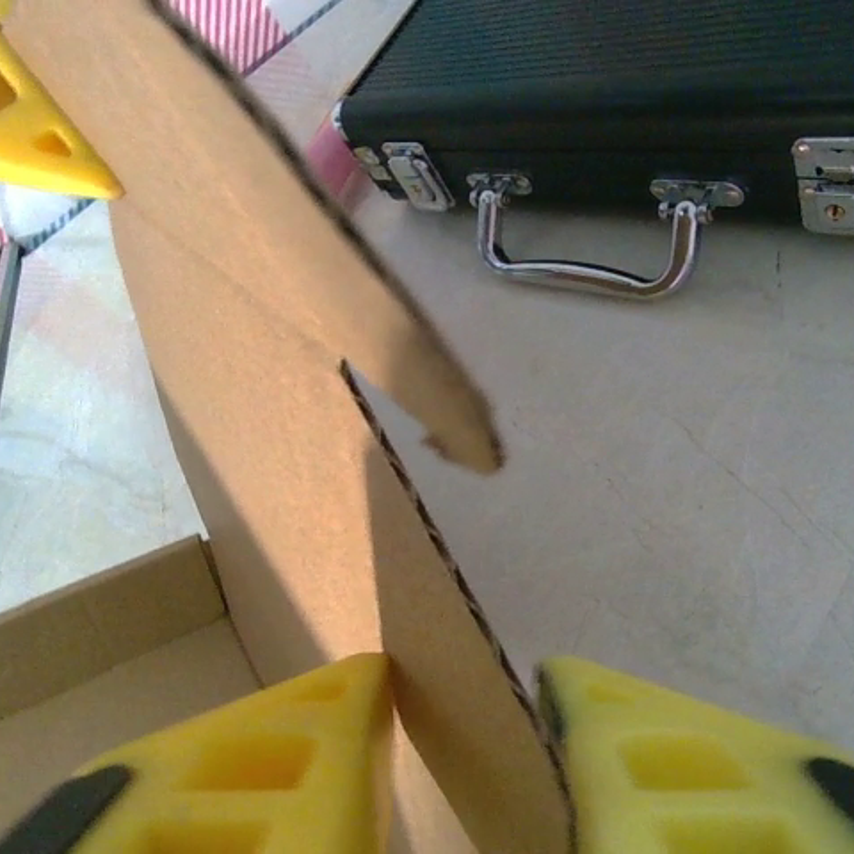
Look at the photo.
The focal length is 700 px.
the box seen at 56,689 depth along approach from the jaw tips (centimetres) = 13
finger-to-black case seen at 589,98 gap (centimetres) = 23
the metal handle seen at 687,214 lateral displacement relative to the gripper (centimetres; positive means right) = 8
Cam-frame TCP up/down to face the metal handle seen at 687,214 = up
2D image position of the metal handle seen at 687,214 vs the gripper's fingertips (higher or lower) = higher
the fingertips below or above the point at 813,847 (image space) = above
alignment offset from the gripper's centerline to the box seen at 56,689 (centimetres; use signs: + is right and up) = (-16, -14)
